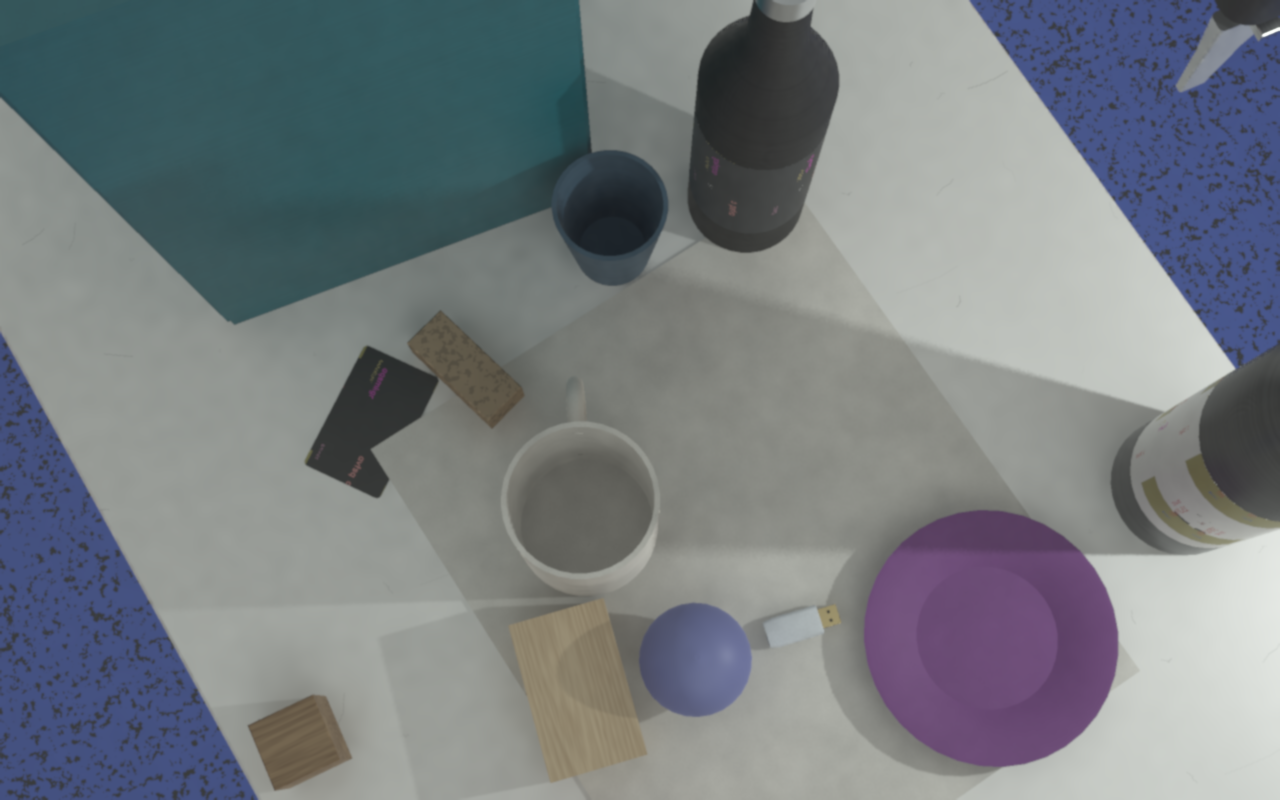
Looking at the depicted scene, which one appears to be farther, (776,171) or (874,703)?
(874,703)

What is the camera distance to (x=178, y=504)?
958 millimetres

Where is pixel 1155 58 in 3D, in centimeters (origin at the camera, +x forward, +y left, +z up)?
(183.8, -62.0, 41.1)

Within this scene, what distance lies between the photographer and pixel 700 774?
0.922 meters

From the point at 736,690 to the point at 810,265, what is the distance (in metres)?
0.281

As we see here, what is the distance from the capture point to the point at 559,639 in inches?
35.64

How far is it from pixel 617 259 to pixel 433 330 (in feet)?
0.434

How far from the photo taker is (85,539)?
1716 millimetres

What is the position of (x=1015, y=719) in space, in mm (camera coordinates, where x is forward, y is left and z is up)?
(921, -226, -192)

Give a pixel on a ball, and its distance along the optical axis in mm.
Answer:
[695, 659], 870 mm

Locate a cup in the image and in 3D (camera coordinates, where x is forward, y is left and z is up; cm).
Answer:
(610, 214), at (99.0, 1.9, 12.0)

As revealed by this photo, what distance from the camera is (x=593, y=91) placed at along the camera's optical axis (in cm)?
101.6

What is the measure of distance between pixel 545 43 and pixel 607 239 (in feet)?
0.770

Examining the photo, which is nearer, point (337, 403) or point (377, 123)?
point (377, 123)

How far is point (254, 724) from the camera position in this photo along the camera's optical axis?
0.889 m

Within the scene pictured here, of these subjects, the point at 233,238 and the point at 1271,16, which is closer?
the point at 1271,16

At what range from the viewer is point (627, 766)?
0.923 m

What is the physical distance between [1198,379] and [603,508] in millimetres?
388

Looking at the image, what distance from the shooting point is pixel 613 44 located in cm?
102.3
